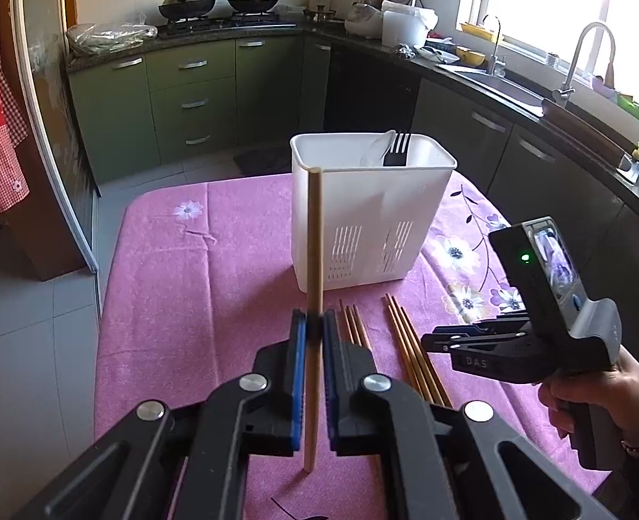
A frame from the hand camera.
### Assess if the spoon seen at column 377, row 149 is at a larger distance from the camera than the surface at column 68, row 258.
No

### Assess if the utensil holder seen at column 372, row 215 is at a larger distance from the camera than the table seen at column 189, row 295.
No

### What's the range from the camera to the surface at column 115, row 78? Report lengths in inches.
45.5

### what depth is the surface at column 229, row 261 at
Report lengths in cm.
37.6

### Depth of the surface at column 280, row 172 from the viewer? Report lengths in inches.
70.7

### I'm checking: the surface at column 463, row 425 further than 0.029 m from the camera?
Yes

